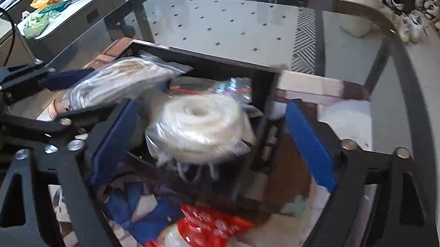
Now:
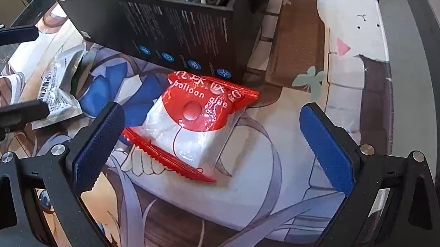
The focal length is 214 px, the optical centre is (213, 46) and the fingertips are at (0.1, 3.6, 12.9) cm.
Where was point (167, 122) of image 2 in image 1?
[183, 246]
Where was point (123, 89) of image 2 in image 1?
[140, 206]
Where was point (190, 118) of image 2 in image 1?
[199, 243]
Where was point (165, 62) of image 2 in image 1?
[177, 189]
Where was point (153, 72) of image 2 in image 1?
[167, 195]
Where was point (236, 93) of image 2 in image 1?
[235, 228]
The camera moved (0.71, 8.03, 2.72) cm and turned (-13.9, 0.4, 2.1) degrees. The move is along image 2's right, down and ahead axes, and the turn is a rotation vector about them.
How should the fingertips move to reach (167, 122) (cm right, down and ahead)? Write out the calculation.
Same point in image 1: (183, 246)
Lens distortion: too large to triangulate
Depth ≈ 11.7 cm
Right of the camera ≈ -2.6 cm
Down from the camera ≈ 4.5 cm
From the fingertips = (right, down, depth) - fingertips = (-2.6, 4.5, 11.7) - (0.1, 3.6, 12.9) = (-2.7, 0.9, -1.2) cm
Between the fingers? maybe
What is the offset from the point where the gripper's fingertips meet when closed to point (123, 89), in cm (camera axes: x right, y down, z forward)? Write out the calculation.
Same point in image 1: (140, 206)
Lens distortion: too large to triangulate
Depth ≈ 15.9 cm
Right of the camera ≈ -7.3 cm
Down from the camera ≈ 3.5 cm
From the fingertips = (right, down, depth) - fingertips = (-7.3, 3.5, 15.9) - (0.1, 3.6, 12.9) = (-7.4, -0.1, 3.0) cm
Between the fingers? no
